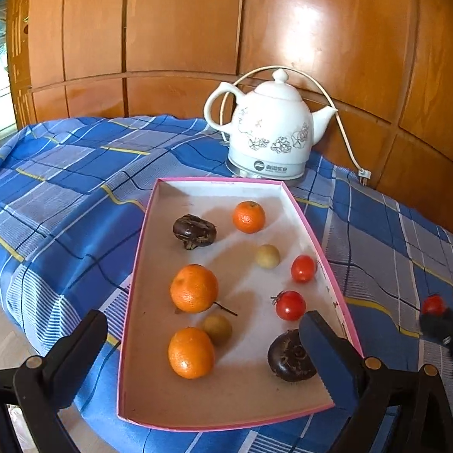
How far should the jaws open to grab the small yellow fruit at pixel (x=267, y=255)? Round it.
0.03 m.
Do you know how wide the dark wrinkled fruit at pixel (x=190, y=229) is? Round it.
0.04 m.
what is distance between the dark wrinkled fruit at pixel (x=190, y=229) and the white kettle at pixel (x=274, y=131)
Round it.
0.21 m.
